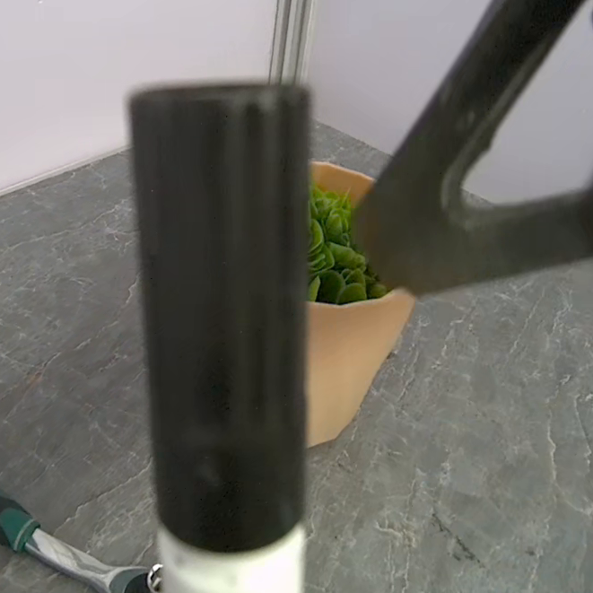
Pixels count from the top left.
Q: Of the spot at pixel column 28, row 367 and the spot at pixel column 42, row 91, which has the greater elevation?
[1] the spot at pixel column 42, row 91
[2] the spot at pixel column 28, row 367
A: 1
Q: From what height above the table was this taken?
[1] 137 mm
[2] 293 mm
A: 2
